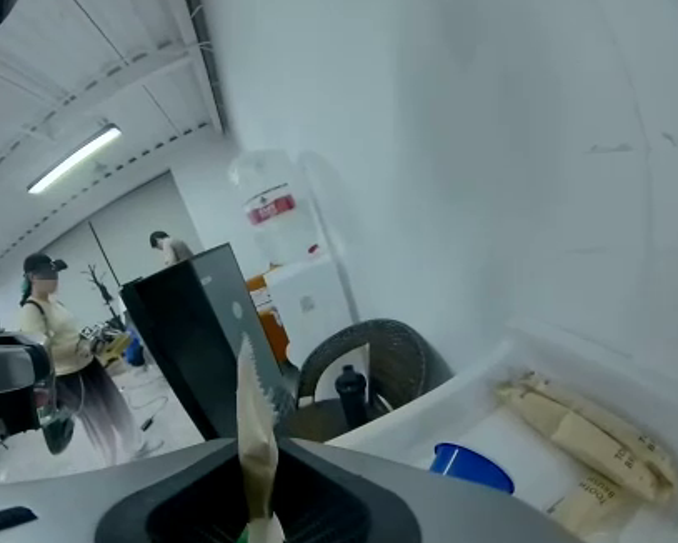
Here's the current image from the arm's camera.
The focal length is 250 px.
Question: The tube at pixel 254,468 or point 182,192, which one's closer?
Answer: Should be the tube at pixel 254,468.

Question: depth of point 342,204
Use cm.
Answer: Approximately 82.6 centimeters.

Question: Point 307,428 is less than 50 centimeters from camera, true?
Answer: No.

Question: How far does the camera sit from point 249,90 (cm)?
Answer: Close to 128.4 centimeters.

Question: Estimate depth: point 37,220. Use cm.
Answer: Looks like 220.3 centimeters.

Question: What is the Euclidean distance between the tube at pixel 254,468 and point 67,293 (cm)?
Answer: I'd say 507.3 centimeters.

Question: need distance point 249,90 to point 182,192
Use cm.
Answer: ~251.7 centimeters

Question: Is point 67,293 nearer the camera than point 224,257, or is it the reverse?
Answer: Point 224,257 sits closer.

